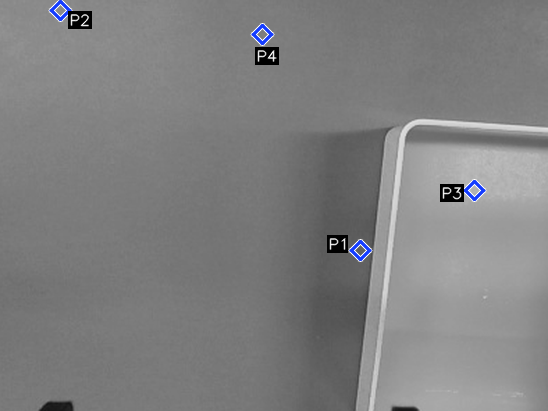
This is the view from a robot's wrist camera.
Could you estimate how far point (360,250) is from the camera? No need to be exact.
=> About 0.51 m
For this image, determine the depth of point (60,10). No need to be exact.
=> About 0.47 m
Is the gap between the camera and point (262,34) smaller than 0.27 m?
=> No
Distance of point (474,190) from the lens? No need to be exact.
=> About 0.50 m
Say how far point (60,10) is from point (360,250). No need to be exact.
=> About 0.34 m
